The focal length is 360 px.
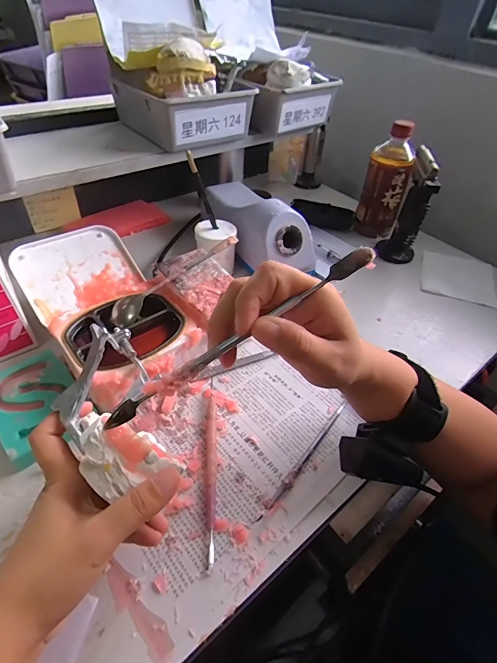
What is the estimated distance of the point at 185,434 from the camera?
341mm

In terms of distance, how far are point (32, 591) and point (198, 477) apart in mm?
147

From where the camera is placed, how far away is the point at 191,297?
0.383 meters

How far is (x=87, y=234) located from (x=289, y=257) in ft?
0.855

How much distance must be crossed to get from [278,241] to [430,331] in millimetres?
236

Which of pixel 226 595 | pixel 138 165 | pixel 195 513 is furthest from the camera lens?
pixel 138 165

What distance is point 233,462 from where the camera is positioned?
12.74 inches

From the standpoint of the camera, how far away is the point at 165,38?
0.471m

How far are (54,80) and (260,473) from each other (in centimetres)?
80.5

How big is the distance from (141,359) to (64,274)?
0.561 feet

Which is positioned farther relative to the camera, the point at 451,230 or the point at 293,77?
the point at 451,230

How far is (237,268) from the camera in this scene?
0.548 metres

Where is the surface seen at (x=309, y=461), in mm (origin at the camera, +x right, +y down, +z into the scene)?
(56, 120, 329)

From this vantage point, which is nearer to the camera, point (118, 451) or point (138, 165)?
point (118, 451)

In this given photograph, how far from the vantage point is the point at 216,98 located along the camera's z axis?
18.37 inches

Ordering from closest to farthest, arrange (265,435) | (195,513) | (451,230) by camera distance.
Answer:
(195,513) < (265,435) < (451,230)

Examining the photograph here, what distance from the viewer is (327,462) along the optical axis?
328 mm

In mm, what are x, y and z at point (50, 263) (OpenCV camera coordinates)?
(-230, -78, 415)

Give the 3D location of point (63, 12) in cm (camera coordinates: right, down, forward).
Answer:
(-33.0, -56.7, 63.6)

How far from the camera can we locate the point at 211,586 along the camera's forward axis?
25.8 cm

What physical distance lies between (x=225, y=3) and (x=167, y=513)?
2.397ft

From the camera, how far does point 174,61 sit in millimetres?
439

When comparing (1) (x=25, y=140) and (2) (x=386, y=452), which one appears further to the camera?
(1) (x=25, y=140)
